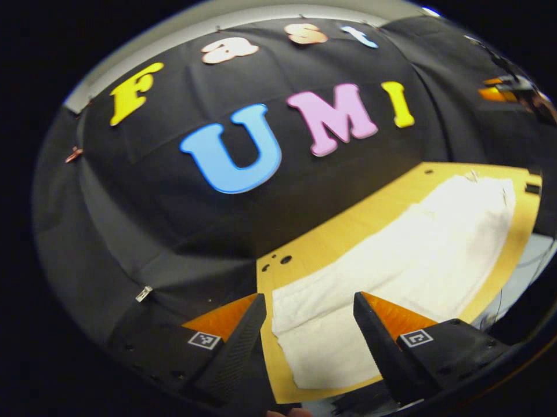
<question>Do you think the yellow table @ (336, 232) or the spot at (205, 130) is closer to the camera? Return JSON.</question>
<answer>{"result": "spot at (205, 130)"}</answer>
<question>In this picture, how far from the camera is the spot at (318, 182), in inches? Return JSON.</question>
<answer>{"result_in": 29.1}</answer>
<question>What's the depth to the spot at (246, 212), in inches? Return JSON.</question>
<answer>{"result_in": 28.2}</answer>
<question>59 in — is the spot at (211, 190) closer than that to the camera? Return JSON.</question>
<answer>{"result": true}</answer>
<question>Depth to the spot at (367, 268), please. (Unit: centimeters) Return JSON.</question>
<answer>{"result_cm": 43.6}</answer>
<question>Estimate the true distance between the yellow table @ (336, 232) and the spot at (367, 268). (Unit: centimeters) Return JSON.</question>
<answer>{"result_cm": 30.1}</answer>
